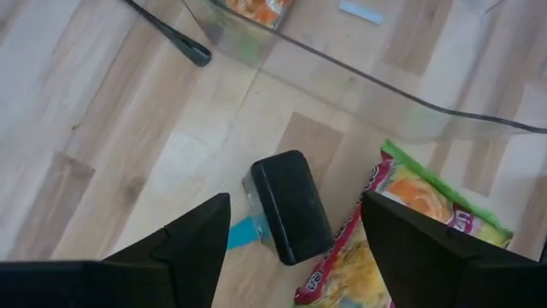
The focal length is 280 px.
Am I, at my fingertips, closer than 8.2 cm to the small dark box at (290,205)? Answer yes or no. yes
